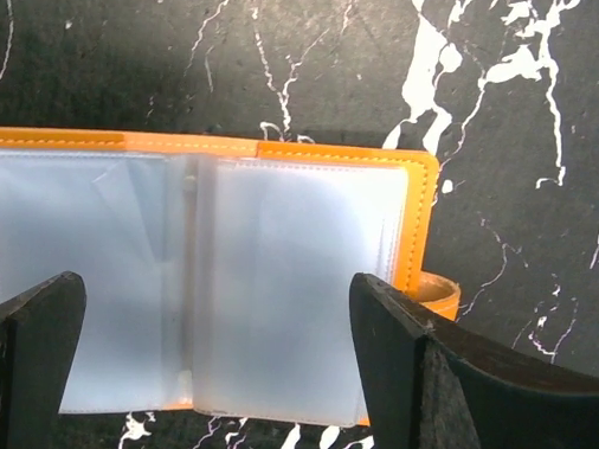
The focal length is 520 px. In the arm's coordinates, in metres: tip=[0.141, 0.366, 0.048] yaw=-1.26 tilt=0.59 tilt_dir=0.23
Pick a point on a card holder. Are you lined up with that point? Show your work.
Card holder: at (216, 233)
Going straight down, the gripper lands at: (211, 258)
Gap right in the picture ~ 0.002 m
Gap up in the picture ~ 0.009 m
Picture right, in the arm's axes = (cos(yaw), sin(yaw)) = (cos(-1.26), sin(-1.26)) = (0.306, -0.952)
Picture up, in the arm's axes = (-sin(yaw), cos(yaw)) = (0.952, 0.306)
Move = gap right * picture right + gap up * picture up = 0.002 * (0.306, -0.952) + 0.009 * (0.952, 0.306) = (0.009, 0.001) m
Target = tip + move = (0.141, 0.366) + (0.009, 0.001) = (0.150, 0.367) m
Length of the move = sqrt(0.009**2 + 0.001**2) = 0.009 m
Lined up (within 0.02 m)? 0.009 < 0.02, so yes
